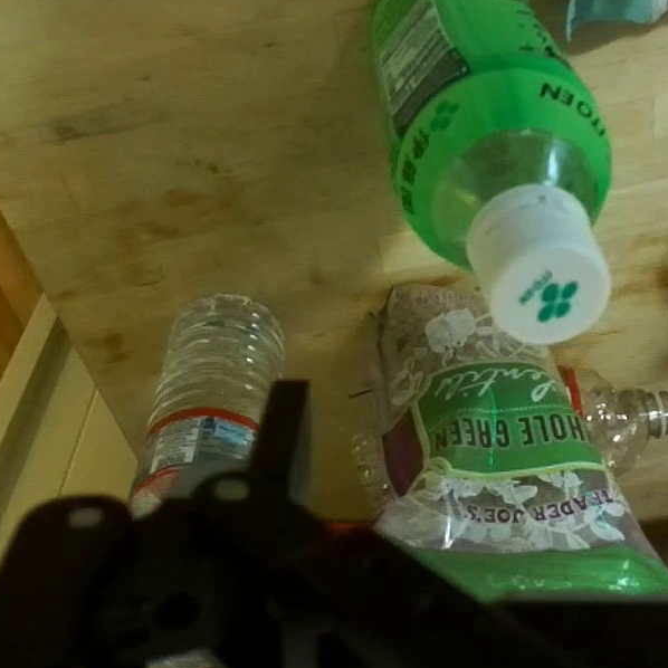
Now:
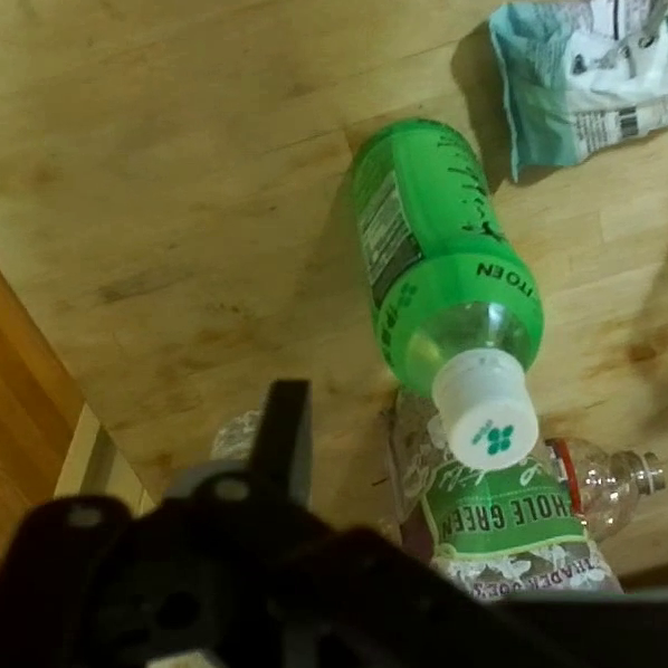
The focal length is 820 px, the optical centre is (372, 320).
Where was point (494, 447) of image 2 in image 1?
[547, 311]
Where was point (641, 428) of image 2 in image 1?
[658, 365]
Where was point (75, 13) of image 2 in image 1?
out of view
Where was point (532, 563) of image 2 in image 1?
[539, 489]
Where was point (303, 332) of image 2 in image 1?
[290, 206]
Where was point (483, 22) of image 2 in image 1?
out of view
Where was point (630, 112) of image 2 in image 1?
out of view
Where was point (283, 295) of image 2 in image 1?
[272, 157]
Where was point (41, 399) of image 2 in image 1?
out of view
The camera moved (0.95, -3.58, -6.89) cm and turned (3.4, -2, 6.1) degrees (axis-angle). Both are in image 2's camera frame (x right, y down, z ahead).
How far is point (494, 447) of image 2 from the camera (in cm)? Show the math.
Match in image 1: (547, 311)
Lens distortion: small
With the camera's turn undone = (547, 311) rotated by (-3.4, 2, -6.1) degrees = (578, 339)
Parallax in y = 339 - 447 = -108 px
Pixels from centre = 339 - 320 = 19 px
Depth = (focal length · move down - pixels from centre · move ahead) / parallax = (820 · (-3.58) - 19 · (-6.89)) / (-108) = (-2935.6 - (-130.91)) / (-108) = -2804.69 / (-108) = 26.0 cm
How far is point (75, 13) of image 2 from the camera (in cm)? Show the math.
Match in image 1: out of view, so can't triangulate
Estimated depth ≈ 38.1 cm
